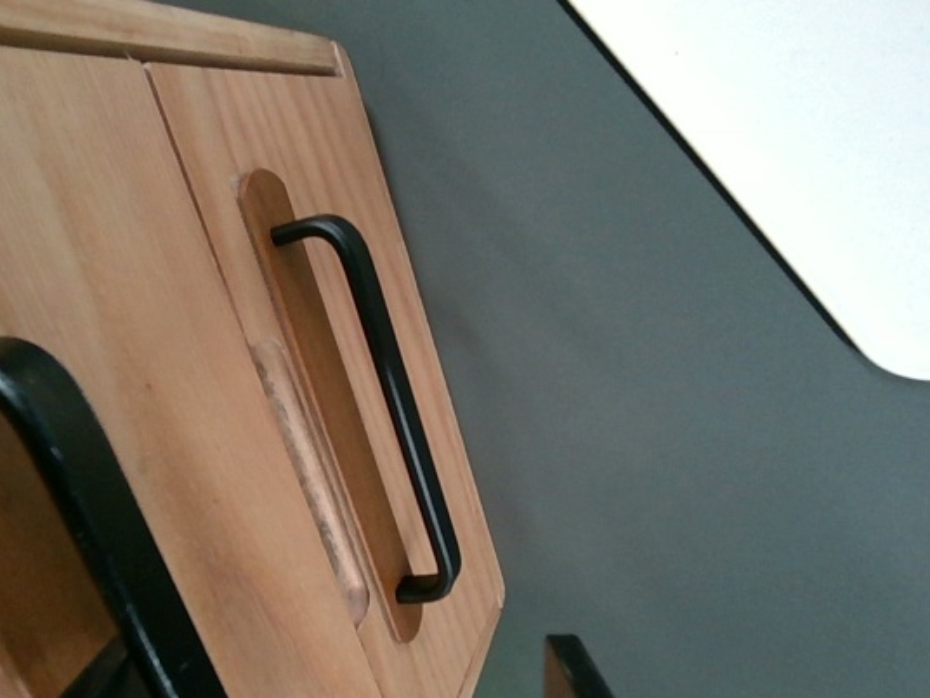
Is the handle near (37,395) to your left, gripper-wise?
Yep.
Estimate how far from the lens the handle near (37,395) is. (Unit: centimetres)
11.7 cm.
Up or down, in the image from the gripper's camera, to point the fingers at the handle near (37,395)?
Up.
